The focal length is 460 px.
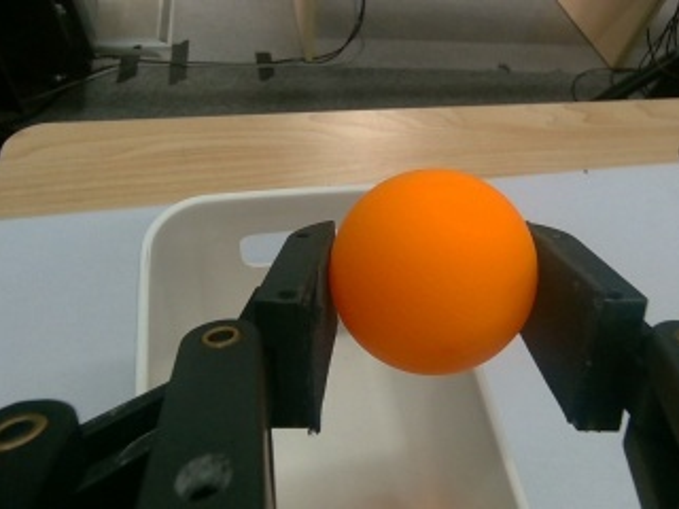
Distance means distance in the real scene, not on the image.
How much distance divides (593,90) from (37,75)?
172.6cm

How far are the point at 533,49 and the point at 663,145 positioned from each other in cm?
151.5

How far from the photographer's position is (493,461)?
12.8cm

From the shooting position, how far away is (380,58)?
1.555 metres

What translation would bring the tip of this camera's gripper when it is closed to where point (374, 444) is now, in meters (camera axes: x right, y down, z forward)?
(-0.004, 0.081, 0.099)

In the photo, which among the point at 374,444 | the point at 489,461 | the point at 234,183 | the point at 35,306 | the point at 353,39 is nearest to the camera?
the point at 489,461

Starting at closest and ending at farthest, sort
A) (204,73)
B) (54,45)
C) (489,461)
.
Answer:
(489,461) < (54,45) < (204,73)

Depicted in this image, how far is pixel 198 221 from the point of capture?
170mm

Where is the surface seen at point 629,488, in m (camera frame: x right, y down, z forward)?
(0.139, 0.113, 0.207)

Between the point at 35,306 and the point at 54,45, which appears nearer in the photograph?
the point at 35,306

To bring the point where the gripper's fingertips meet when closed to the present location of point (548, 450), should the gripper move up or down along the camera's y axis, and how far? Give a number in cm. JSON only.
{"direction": "down", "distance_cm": 9.0}

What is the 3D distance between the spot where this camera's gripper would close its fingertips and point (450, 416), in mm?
72

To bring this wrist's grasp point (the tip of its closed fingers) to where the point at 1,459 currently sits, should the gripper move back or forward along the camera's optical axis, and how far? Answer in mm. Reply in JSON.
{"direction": "back", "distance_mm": 59}

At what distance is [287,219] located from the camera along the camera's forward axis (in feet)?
0.588

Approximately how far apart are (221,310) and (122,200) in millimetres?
145

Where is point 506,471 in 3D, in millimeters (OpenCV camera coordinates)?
(45, 59, 120)

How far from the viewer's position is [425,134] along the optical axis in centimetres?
37.1

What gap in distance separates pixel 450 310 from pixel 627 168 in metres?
0.337

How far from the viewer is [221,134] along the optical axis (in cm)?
35.3

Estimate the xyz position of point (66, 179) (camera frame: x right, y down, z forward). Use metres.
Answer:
(-0.180, -0.050, 0.319)

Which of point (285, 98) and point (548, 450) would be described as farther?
point (285, 98)

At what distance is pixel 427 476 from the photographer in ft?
0.639

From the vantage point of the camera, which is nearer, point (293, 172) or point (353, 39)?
point (293, 172)

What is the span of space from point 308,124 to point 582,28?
1944mm

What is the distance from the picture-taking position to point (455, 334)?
7.9 centimetres

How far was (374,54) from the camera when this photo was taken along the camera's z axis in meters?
1.566

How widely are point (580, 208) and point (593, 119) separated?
0.472ft
